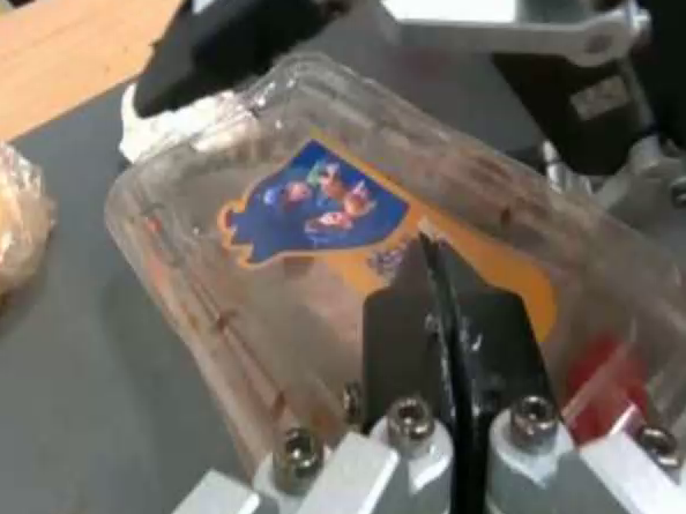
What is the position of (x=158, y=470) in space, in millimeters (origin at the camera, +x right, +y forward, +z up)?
(-57, 178, -50)

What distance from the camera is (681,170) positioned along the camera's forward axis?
0.384 feet

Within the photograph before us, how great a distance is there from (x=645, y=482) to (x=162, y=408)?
159mm

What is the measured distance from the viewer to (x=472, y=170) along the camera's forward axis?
0.239 meters

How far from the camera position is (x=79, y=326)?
0.230 metres

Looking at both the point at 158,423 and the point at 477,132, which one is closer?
the point at 158,423

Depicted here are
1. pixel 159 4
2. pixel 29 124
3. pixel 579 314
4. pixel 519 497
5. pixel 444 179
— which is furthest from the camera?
pixel 159 4

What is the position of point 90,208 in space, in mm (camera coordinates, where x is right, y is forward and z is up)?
(-124, 287, 18)

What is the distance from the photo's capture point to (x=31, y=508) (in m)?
0.177

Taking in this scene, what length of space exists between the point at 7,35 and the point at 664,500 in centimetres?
59.4

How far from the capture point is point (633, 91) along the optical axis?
0.109m

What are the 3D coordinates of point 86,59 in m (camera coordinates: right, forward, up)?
(-0.194, 0.443, 0.112)

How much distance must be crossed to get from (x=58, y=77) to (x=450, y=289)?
1.299 ft

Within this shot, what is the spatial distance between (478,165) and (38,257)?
190mm

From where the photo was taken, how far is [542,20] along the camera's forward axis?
8.4 centimetres

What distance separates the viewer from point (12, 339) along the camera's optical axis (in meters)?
0.232

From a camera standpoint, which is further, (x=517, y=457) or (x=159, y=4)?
(x=159, y=4)

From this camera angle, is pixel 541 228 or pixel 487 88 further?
pixel 487 88

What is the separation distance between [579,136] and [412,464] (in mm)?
68

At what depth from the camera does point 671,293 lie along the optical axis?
17.8 cm

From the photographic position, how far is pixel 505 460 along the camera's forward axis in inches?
3.50

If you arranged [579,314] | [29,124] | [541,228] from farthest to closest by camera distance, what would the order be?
[29,124] > [541,228] > [579,314]

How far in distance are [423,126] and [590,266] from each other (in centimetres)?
10.7
